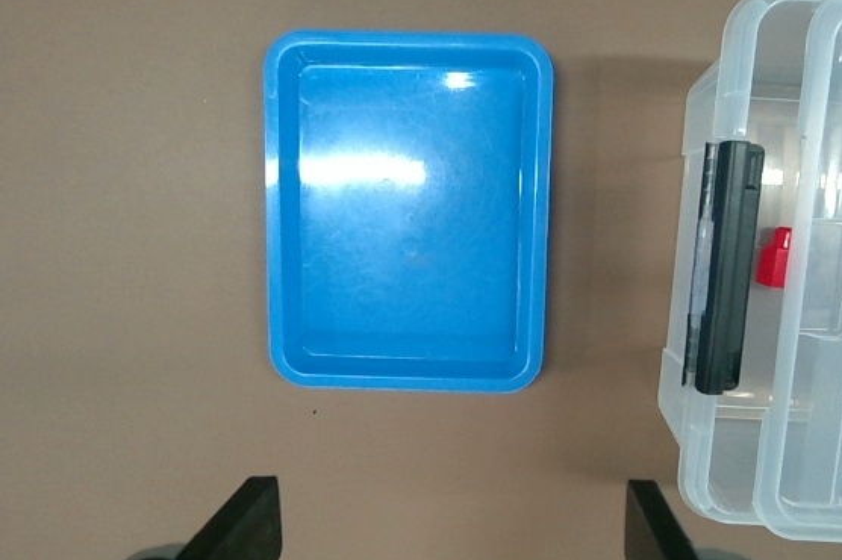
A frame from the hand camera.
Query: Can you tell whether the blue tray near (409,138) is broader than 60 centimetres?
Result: Nope.
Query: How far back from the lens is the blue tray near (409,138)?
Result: Roughly 56.5 centimetres from the viewpoint.
